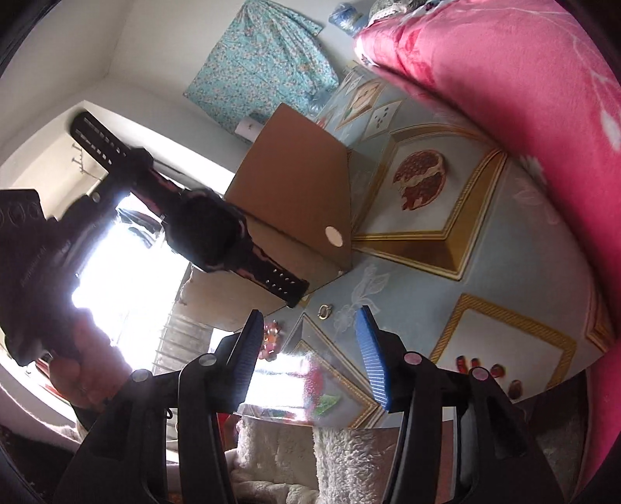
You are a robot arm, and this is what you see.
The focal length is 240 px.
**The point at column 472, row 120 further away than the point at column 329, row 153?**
No.

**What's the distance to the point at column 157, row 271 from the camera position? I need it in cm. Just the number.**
240.0

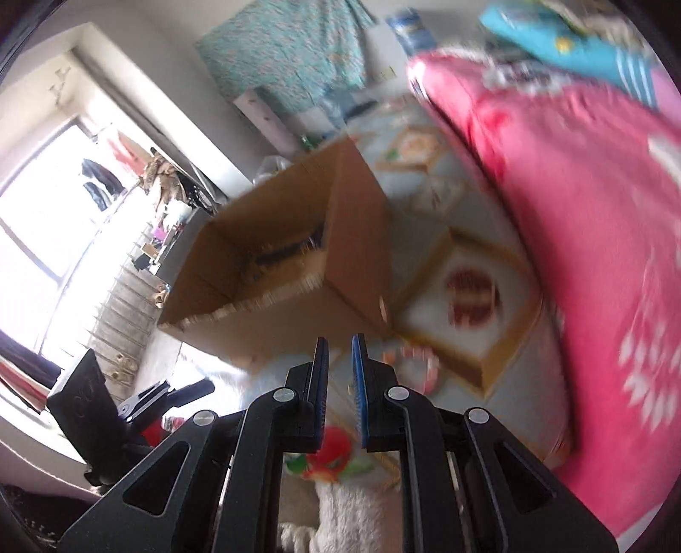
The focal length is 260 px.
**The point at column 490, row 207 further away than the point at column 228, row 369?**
No.

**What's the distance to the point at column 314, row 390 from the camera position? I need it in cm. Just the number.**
8.3

